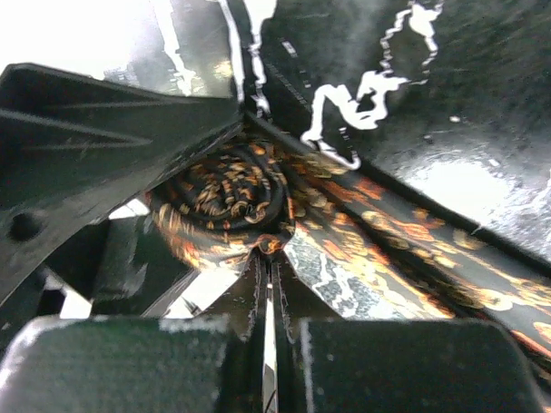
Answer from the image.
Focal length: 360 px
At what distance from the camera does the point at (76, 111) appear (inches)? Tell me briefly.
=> The camera is separated from the point at (76, 111) by 5.0 inches.
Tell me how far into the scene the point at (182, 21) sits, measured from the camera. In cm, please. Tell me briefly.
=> The range from the camera to the point at (182, 21) is 12.4 centimeters.
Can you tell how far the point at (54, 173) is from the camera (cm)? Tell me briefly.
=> The point at (54, 173) is at a depth of 11.0 centimeters.
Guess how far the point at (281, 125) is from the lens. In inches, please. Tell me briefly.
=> The point at (281, 125) is at a depth of 5.1 inches.
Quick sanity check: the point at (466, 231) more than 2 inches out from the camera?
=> yes
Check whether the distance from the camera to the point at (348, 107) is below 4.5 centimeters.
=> no
